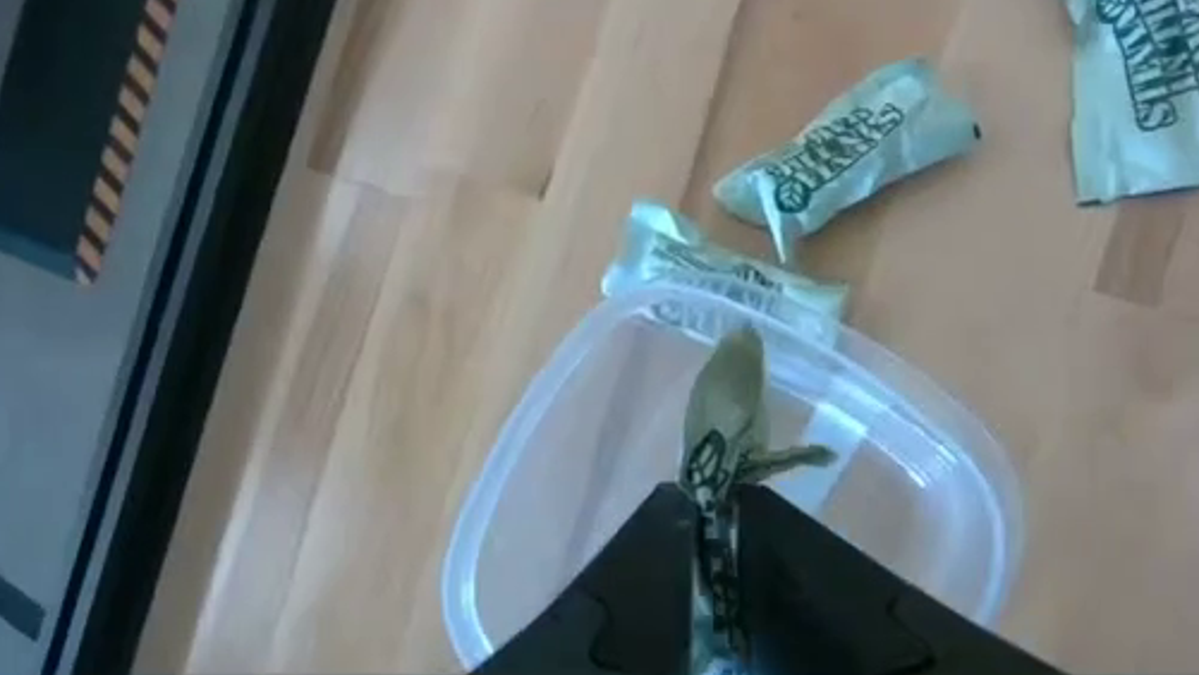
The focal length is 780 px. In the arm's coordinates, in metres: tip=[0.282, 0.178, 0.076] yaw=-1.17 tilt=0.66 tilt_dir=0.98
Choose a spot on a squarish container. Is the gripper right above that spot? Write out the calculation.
Squarish container: pixel (915, 496)
Spot straight below the gripper: (814, 523)
Error right in the image ≈ 0.022 m
Error up in the image ≈ 0.005 m
Image right, in the arm's axes = (cos(yaw), sin(yaw)) = (cos(-1.17), sin(-1.17)) = (0.390, -0.921)
Image up, in the arm's axes = (-sin(yaw), cos(yaw)) = (0.921, 0.390)
Move = error right * image right + error up * image up = 0.022 * (0.390, -0.921) + 0.005 * (0.921, 0.390) = (0.013, -0.018) m
New position = tip + move = (0.282, 0.178) + (0.013, -0.018) = (0.295, 0.160) m
Length of the move = sqrt(0.013^2 + (-0.018)^2) = 0.022 m
Lined up (within 0.02 m)? 0.022 >= 0.02, so no
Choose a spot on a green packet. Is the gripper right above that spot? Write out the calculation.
Green packet: pixel (1171, 116)
Spot straight below the gripper: (814, 523)
Error right in the image ≈ 0.075 m
Error up in the image ≈ 0.076 m
Image right, in the arm's axes = (cos(yaw), sin(yaw)) = (cos(-1.17), sin(-1.17)) = (0.390, -0.921)
Image up, in the arm's axes = (-sin(yaw), cos(yaw)) = (0.921, 0.390)
Move = error right * image right + error up * image up = 0.075 * (0.390, -0.921) + 0.076 * (0.921, 0.390) = (0.099, -0.039) m
New position = tip + move = (0.282, 0.178) + (0.099, -0.039) = (0.381, 0.139) m
Length of the move = sqrt(0.099^2 + (-0.039)^2) = 0.106 m
Lined up (within 0.02 m)? 0.106 >= 0.02, so no
